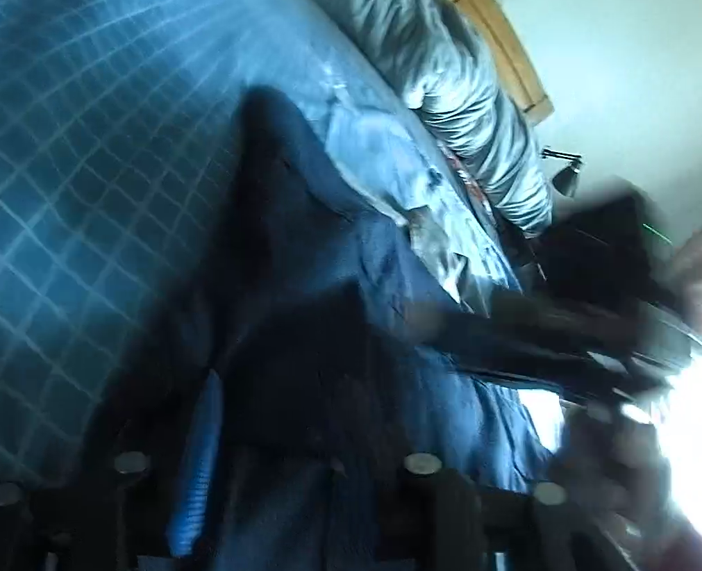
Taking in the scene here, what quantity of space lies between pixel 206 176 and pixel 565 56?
2.111 metres

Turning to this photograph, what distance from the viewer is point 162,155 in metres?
0.163

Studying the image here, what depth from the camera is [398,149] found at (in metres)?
0.634

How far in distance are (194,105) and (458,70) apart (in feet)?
3.566

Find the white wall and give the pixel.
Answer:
[629, 21]

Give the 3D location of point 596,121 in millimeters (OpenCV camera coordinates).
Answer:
(1321, -825, 1873)

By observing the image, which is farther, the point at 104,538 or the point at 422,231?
the point at 422,231

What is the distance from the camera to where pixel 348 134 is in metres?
0.422

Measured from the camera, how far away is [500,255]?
3.949ft

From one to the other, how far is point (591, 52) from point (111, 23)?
2.198m

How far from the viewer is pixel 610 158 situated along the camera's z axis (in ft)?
6.625

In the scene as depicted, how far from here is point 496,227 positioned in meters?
1.549

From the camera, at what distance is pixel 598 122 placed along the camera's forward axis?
187.4 cm

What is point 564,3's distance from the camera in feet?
4.845

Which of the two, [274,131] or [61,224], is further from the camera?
[274,131]

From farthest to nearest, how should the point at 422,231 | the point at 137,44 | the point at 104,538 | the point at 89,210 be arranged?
the point at 422,231
the point at 137,44
the point at 89,210
the point at 104,538

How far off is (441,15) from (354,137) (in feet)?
3.142

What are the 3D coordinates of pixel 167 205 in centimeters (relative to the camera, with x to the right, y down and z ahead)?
(-7.0, -3.1, 15.3)
